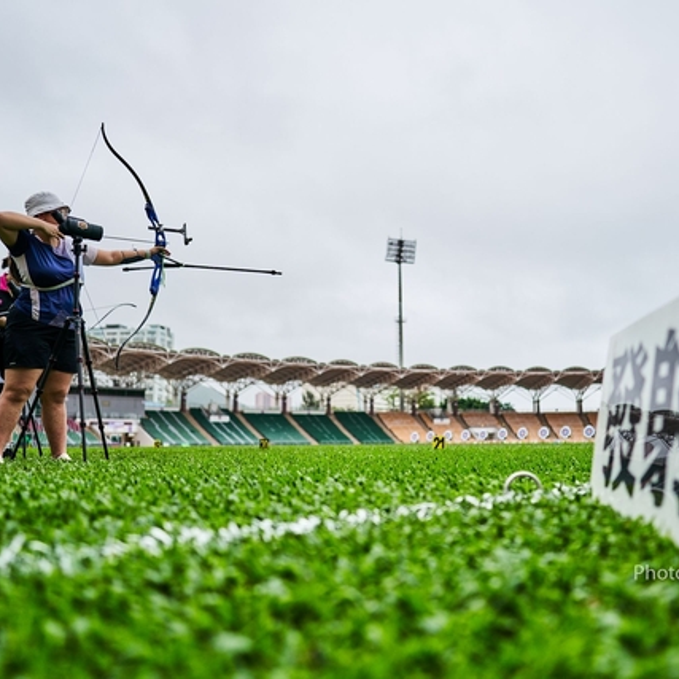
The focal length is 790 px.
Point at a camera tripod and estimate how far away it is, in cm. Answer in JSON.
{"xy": [81, 363], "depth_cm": 512.0}
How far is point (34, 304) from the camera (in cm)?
466.1
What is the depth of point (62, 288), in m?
4.802
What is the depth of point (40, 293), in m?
4.689
